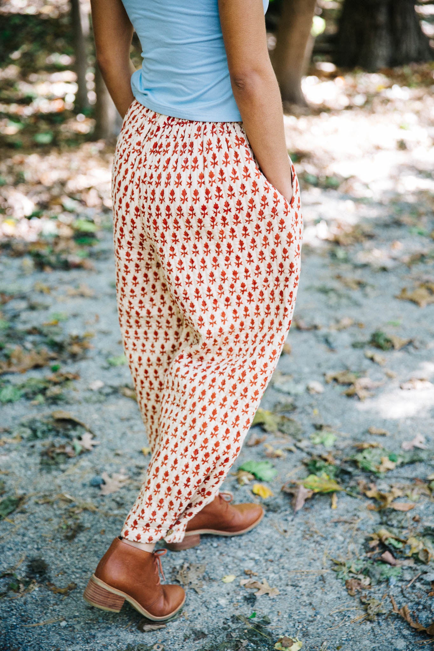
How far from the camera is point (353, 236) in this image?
4520 mm

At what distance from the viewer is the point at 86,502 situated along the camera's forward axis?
7.20ft

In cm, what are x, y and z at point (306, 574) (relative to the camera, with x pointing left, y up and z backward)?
(-32, -87, -192)

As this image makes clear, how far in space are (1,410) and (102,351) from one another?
2.26 feet

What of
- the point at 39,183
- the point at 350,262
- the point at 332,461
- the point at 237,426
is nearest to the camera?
the point at 237,426

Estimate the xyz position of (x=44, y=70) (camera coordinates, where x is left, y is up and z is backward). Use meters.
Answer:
(2.42, 3.59, -7.70)

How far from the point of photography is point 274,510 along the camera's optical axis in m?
2.20

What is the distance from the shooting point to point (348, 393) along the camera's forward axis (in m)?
2.83

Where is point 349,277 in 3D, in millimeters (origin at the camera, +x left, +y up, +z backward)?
(-962, 344, -3965)

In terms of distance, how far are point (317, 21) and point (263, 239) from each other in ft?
29.7

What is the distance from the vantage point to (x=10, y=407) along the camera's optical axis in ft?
8.80

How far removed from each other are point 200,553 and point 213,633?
331 millimetres

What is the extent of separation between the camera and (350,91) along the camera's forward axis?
7.70m

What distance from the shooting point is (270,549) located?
6.64 ft

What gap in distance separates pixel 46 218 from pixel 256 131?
3569 millimetres

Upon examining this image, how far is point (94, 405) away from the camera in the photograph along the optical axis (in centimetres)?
274

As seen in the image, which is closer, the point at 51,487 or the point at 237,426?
the point at 237,426

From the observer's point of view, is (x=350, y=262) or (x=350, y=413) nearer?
(x=350, y=413)

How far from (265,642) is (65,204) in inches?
155

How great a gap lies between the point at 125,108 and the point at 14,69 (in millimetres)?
6931

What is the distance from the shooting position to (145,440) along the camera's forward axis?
8.33 feet

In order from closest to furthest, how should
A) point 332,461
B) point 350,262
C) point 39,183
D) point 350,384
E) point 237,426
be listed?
point 237,426 < point 332,461 < point 350,384 < point 350,262 < point 39,183

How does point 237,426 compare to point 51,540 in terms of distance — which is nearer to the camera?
point 237,426
